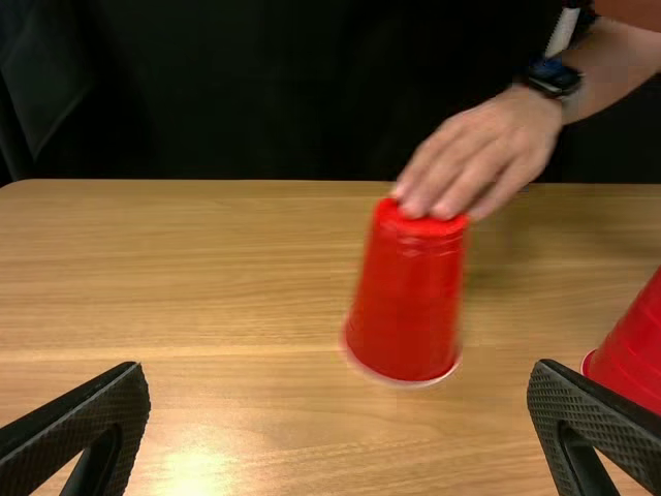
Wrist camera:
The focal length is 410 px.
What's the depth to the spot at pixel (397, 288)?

10.2 inches

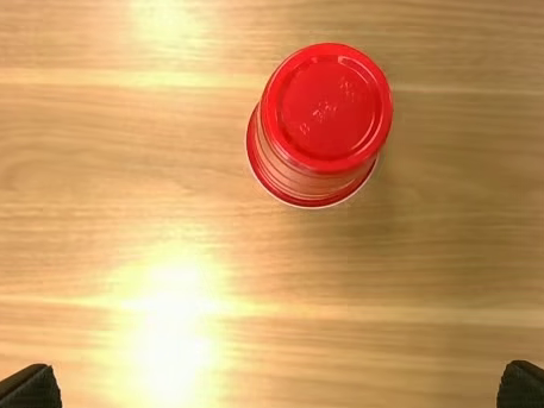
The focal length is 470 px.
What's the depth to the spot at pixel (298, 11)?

13.2 inches

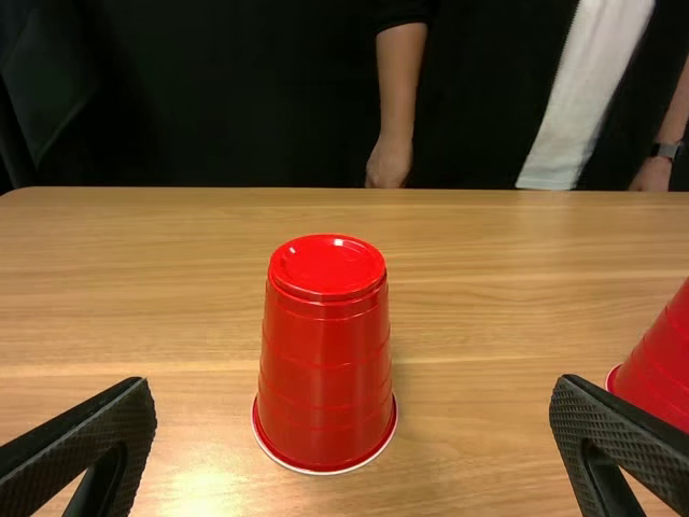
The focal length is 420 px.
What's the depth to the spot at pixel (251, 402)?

11.0 inches

